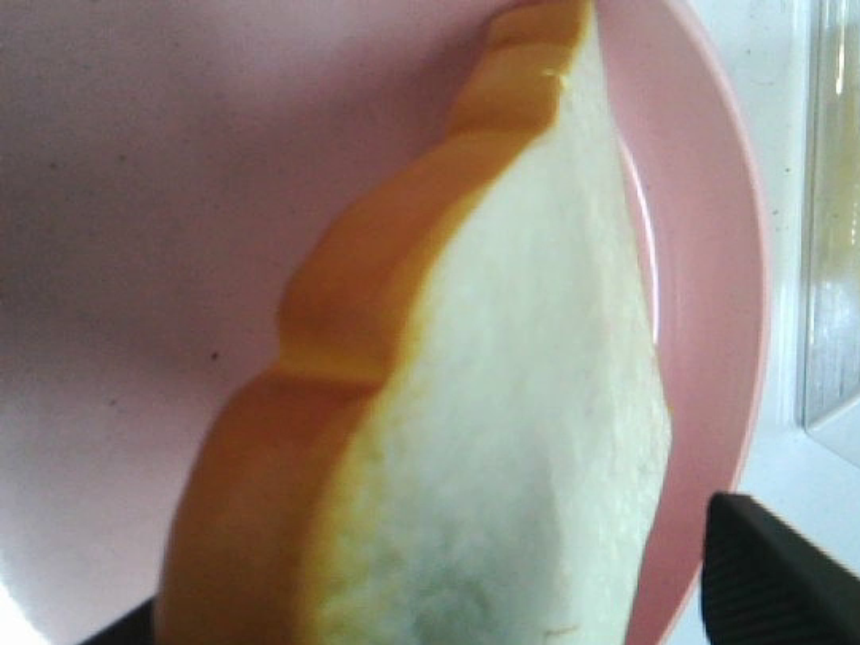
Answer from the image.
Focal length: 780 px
**Question:** In the approach direction, what's the distance between the fingertips and the plate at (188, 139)?
(a) 2.3 inches (b) 1.1 inches
**Answer:** (b) 1.1 inches

**Question:** Left or right: where is the plate relative to the jaws?
(a) left (b) right
**Answer:** (a) left

